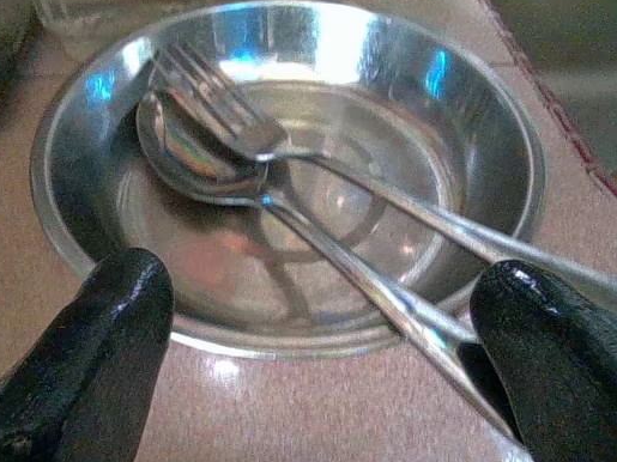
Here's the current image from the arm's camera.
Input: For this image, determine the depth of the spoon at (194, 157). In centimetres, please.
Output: ~17.7cm
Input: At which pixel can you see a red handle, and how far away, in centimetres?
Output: not visible
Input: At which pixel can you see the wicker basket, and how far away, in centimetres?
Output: wicker basket not found
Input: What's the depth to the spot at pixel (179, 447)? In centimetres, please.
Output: ~12.9cm
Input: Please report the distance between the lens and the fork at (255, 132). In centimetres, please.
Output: ~18.4cm
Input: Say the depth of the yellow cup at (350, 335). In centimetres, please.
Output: not in this picture
